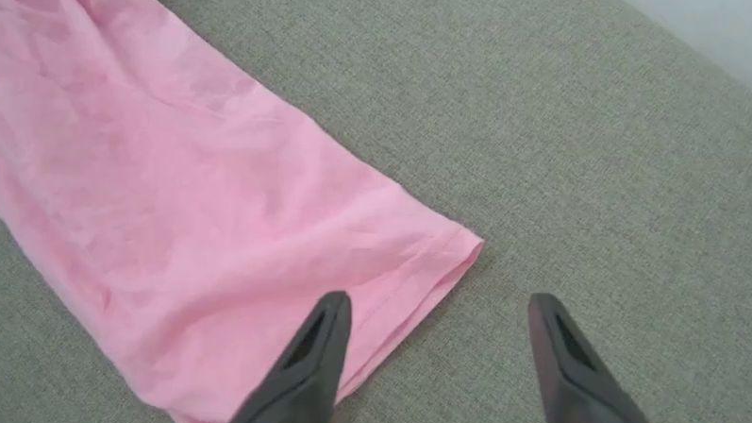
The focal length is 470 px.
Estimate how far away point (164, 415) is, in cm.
22.7
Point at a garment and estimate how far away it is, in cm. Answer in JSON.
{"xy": [192, 212], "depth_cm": 23.4}
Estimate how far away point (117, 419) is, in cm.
22.8
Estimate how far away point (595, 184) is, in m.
0.28
